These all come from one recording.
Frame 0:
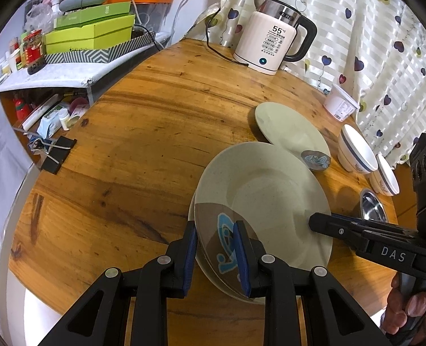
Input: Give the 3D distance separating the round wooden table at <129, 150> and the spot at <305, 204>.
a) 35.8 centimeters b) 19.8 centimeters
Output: b)
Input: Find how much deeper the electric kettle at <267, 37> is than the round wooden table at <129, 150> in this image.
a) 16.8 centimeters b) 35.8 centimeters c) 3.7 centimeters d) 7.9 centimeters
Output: a)
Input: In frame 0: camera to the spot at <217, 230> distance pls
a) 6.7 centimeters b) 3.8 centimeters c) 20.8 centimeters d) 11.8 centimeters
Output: d)
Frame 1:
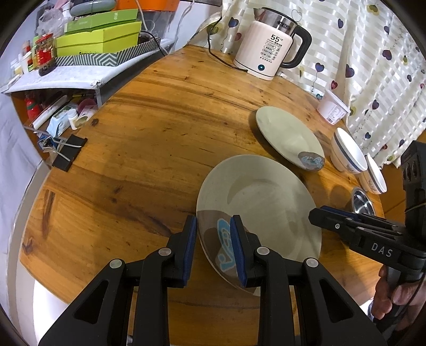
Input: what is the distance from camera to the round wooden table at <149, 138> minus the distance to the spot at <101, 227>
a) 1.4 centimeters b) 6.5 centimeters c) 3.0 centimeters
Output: b)
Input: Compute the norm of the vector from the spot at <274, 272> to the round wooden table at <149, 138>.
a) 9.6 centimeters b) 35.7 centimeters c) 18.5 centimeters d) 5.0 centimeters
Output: c)
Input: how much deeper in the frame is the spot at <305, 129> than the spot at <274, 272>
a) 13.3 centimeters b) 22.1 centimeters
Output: b)
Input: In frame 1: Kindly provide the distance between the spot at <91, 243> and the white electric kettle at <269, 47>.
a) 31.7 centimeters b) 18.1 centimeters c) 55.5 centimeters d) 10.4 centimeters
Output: c)
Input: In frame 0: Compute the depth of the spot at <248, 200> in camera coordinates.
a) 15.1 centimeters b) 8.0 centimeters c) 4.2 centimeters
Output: a)
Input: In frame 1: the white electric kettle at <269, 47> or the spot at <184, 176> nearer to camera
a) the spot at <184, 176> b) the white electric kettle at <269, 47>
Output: a)
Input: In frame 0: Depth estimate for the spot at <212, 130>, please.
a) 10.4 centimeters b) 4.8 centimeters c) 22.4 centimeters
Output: c)
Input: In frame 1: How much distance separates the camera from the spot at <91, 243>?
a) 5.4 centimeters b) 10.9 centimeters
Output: b)
